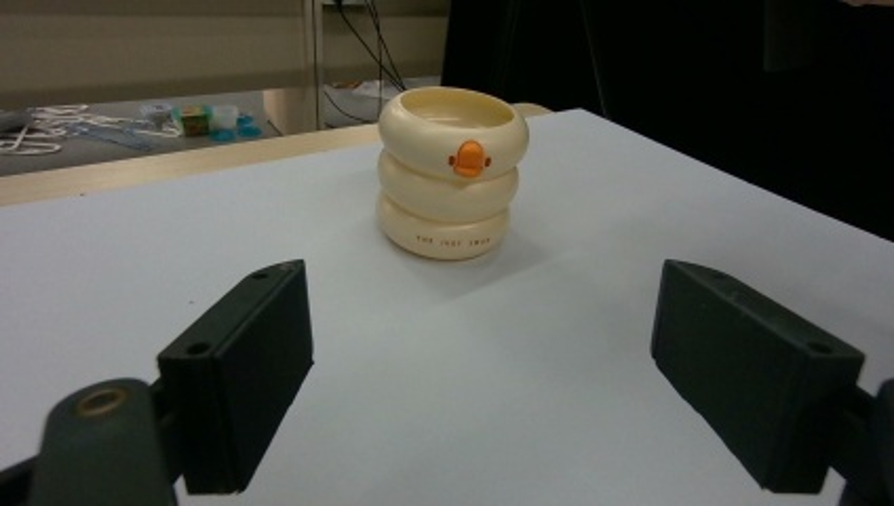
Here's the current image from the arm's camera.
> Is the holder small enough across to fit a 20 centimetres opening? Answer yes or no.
Yes.
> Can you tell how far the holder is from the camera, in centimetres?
Roughly 28.3 centimetres.
